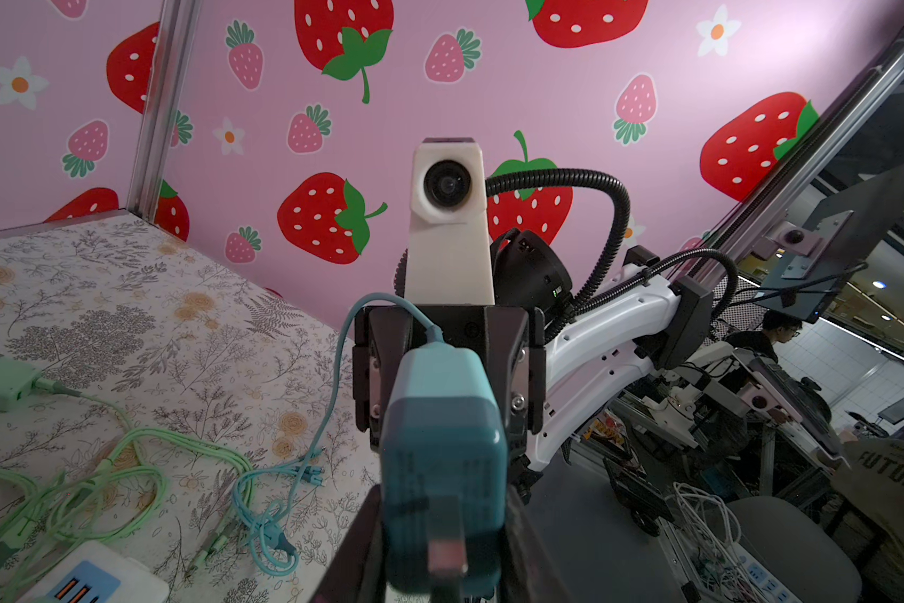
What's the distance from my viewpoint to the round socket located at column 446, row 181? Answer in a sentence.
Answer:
The depth of the round socket located at column 446, row 181 is 16.3 cm.
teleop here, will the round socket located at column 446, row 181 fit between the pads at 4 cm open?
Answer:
yes
